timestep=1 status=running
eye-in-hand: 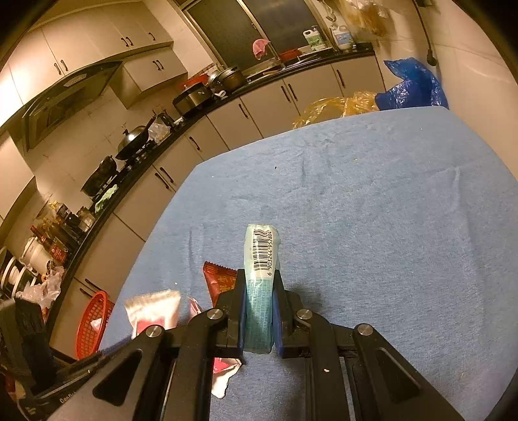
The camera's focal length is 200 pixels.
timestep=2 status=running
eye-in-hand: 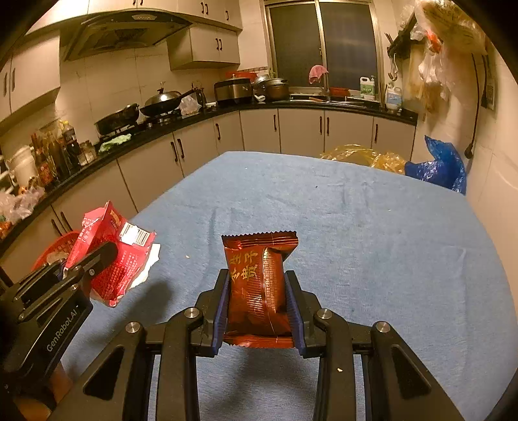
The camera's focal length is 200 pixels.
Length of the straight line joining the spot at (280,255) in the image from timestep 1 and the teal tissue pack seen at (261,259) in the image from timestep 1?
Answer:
0.110 m
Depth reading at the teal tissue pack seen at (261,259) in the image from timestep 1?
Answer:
0.103 m
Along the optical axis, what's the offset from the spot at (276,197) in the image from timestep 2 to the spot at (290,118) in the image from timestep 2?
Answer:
1.014 m
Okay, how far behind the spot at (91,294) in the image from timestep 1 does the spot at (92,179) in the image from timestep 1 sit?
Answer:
0.194 m
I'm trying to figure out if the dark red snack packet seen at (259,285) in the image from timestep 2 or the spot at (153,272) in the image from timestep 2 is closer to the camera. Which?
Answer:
The dark red snack packet seen at (259,285) in the image from timestep 2
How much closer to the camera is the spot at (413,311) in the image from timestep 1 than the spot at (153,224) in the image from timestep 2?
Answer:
0.187 m
